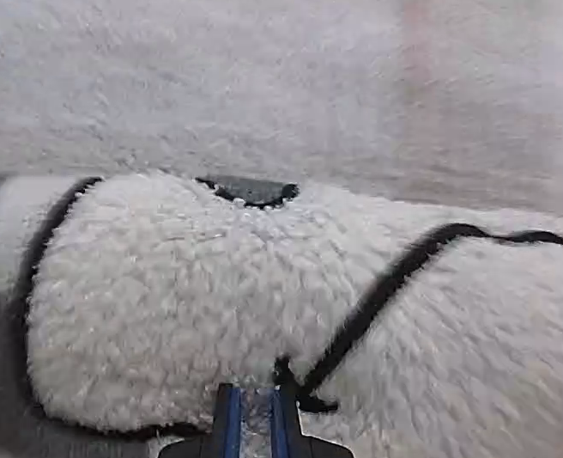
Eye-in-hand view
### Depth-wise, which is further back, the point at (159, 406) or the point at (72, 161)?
the point at (72, 161)

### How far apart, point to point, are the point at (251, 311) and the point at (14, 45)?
12.9 cm

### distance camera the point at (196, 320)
14.2 cm

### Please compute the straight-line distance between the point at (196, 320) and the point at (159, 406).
2.7 cm

